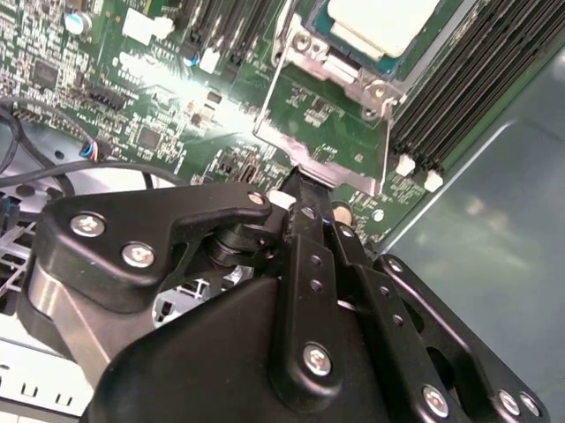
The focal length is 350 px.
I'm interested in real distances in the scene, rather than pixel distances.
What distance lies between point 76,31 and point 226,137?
0.085 meters

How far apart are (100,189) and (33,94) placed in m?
0.069

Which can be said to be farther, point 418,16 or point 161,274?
point 418,16

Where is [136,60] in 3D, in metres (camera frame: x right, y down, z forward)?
(-0.073, -0.076, 0.175)

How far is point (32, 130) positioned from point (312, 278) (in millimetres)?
209

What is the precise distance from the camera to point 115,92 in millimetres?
184

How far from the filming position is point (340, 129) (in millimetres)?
195

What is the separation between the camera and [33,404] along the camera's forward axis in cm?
20.6

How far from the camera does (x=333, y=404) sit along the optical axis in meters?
0.063

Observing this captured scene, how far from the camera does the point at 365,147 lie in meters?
0.201

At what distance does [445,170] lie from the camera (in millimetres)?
207

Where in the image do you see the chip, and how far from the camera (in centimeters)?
(384,23), 15.8 centimeters

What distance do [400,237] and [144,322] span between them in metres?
0.190

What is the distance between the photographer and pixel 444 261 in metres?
0.209

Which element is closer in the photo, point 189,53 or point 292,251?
point 292,251

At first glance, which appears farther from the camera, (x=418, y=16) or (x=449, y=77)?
(x=449, y=77)

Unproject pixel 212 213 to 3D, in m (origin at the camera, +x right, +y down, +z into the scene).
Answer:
(-0.019, 0.001, 0.096)

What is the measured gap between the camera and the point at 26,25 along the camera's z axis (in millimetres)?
167

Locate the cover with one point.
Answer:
(328, 166)
